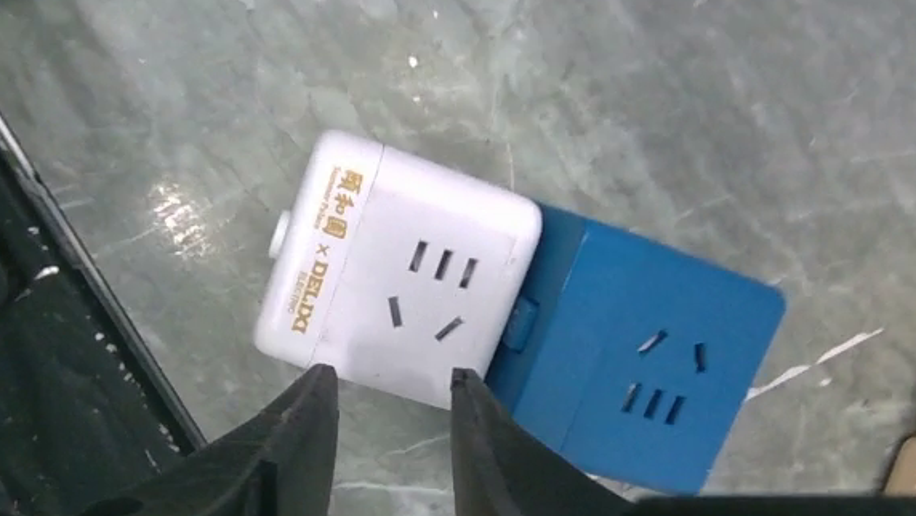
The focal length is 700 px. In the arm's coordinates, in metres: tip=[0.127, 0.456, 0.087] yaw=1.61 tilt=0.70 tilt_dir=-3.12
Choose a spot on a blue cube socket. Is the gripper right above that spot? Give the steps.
Blue cube socket: pixel (628, 356)
Spot straight below the gripper: (392, 357)
Error right in the picture: about 0.056 m
Error up in the picture: about 0.001 m
Picture right, in the arm's axes = (cos(yaw), sin(yaw)) = (cos(1.61), sin(1.61)) = (-0.039, 0.999)
Picture up, in the arm's axes = (-sin(yaw), cos(yaw)) = (-0.999, -0.039)
Move = error right * picture right + error up * picture up = 0.056 * (-0.039, 0.999) + 0.001 * (-0.999, -0.039) = (-0.003, 0.056) m
Target = tip + move = (0.127, 0.456) + (-0.003, 0.056) = (0.124, 0.512) m
Length of the move = sqrt((-0.003)^2 + 0.056^2) = 0.056 m
Lined up (within 0.02 m)? 0.056 >= 0.02, so no
